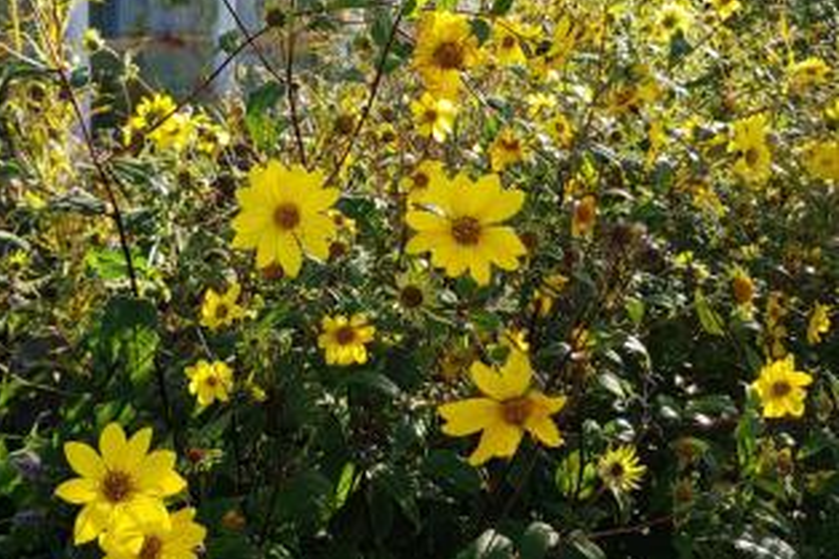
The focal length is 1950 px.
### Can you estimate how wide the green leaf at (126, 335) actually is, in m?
Looks like 0.046 m.

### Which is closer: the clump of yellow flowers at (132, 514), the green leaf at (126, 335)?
The clump of yellow flowers, it seems.

